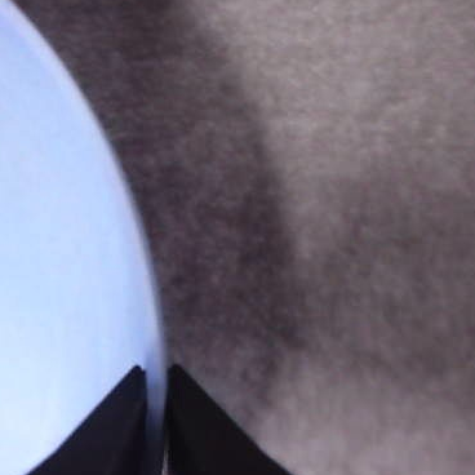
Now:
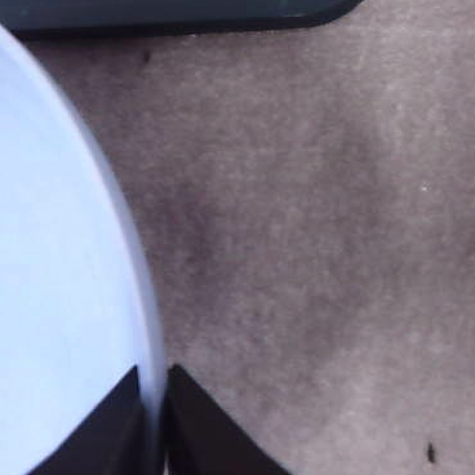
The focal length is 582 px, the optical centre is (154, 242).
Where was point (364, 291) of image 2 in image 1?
[440, 356]
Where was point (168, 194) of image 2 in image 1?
[146, 181]
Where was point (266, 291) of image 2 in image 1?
[287, 338]
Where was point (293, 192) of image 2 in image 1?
[337, 194]
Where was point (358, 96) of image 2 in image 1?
[454, 41]
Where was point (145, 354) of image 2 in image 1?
moved
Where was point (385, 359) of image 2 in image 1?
[464, 460]
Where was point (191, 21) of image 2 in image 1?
out of view
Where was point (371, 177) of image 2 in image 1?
[466, 179]
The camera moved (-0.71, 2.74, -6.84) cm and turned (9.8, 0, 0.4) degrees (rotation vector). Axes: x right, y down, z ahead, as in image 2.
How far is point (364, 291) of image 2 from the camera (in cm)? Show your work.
Same point in image 1: (440, 356)
Lens distortion: small
With the camera's turn undone = (440, 356) rotated by (-9.8, 0, -0.4) degrees = (455, 462)
Shift in y = 462 − 291 = 171 px
Pixels from centre = 462 − 242 = 220 px
Depth = (focal length × move down − pixels from centre × move ahead) ÷ shift = (582 × 2.74 − 220 × (-6.84)) ÷ 171 = (1594.68 − (-1504.8)) ÷ 171 = 3099.48 ÷ 171 = 18.1 cm
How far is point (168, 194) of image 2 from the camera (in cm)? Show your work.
Same point in image 1: (146, 181)
Lens distortion: small
With the camera's turn undone = (146, 181) rotated by (-9.8, 0, -0.4) degrees = (146, 281)
Shift in y = 281 − 194 = 87 px
Pixels from centre = 281 − 242 = 39 px
Depth = (focal length × move down − pixels from centre × move ahead) ÷ shift = (582 × 2.74 − 39 × (-6.84)) ÷ 87 = (1594.68 − (-266.76)) ÷ 87 = 1861.44 ÷ 87 = 21.4 cm
